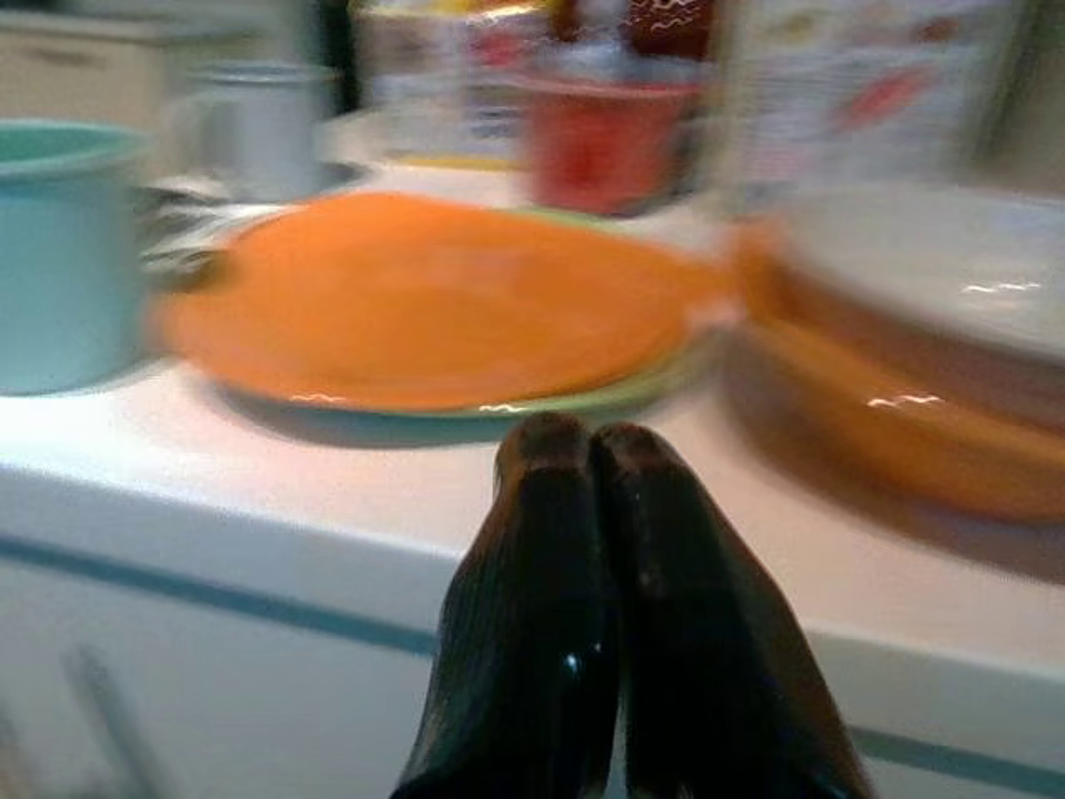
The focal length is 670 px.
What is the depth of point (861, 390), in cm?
16.9
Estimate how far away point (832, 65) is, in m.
0.394
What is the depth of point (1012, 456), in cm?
15.2
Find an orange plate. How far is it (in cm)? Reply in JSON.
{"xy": [433, 302], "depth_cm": 30.8}
